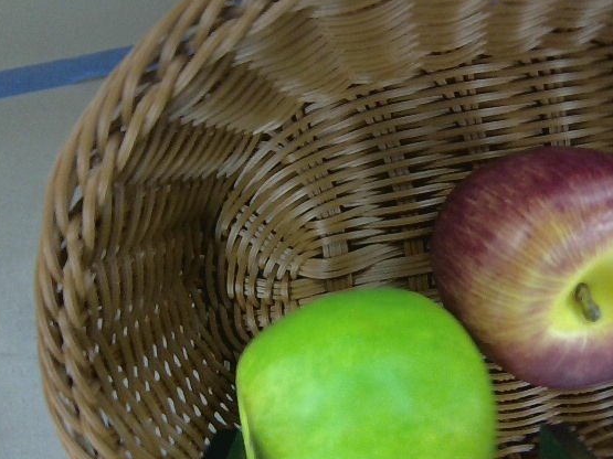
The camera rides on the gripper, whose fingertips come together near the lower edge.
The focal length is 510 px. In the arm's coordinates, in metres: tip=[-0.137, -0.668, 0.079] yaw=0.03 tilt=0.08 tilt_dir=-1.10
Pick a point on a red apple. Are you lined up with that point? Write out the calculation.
Red apple: at (564, 247)
Going straight down, the gripper lands at: (387, 440)
Gap right in the image ~ 0.050 m
Gap up in the image ~ 0.061 m
Image right, in the arm's axes = (cos(yaw), sin(yaw)) = (cos(0.03), sin(0.03)) = (1.000, 0.030)
Image up, in the arm's axes = (-sin(yaw), cos(yaw)) = (-0.030, 1.000)
Move = gap right * image right + gap up * image up = 0.050 * (1.000, 0.030) + 0.061 * (-0.030, 1.000) = (0.048, 0.062) m
Target = tip + move = (-0.137, -0.668) + (0.048, 0.062) = (-0.089, -0.606) m
Distance to move = sqrt(0.048**2 + 0.062**2) = 0.078 m
Lined up (within 0.02 m)? 0.078 >= 0.02, so no
